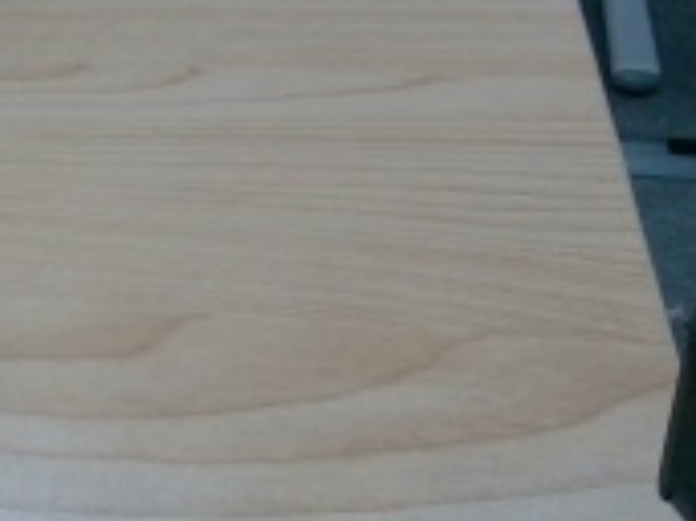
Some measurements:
farther of point (189,67) and point (79,303) - point (189,67)
sensor-to-point (620,34) distance - 154 cm
distant one of point (95,38), point (584,331) - point (95,38)
spatial distance point (6,380) to point (95,38) - 13 cm
point (620,34) / point (79,303) distance - 149 cm
est. distance point (189,67) to point (584,331) - 13 cm
viewer distance to point (413,303) - 18 cm
